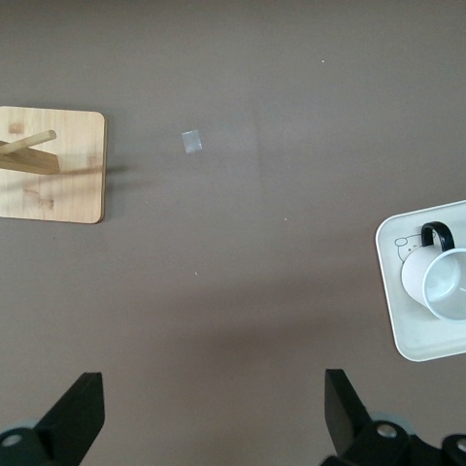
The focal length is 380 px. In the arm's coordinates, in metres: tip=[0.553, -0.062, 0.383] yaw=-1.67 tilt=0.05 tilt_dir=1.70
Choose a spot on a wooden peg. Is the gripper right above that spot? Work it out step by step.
Wooden peg: at (44, 136)
Going straight down, the gripper lands at: (245, 253)
Offset right in the picture ≈ -0.202 m
Offset up in the picture ≈ 0.149 m
Picture right, in the arm's axes = (cos(yaw), sin(yaw)) = (cos(-1.67), sin(-1.67)) = (-0.099, -0.995)
Picture up, in the arm's axes = (-sin(yaw), cos(yaw)) = (0.995, -0.099)
Move = offset right × picture right + offset up × picture up = -0.202 × (-0.099, -0.995) + 0.149 × (0.995, -0.099) = (0.168, 0.186) m
Target = tip + move = (0.553, -0.062) + (0.168, 0.186) = (0.721, 0.124) m
Length of the move = √(0.168² + 0.186²) = 0.251 m
Lined up (within 0.02 m)? 0.251 ≥ 0.02, so no
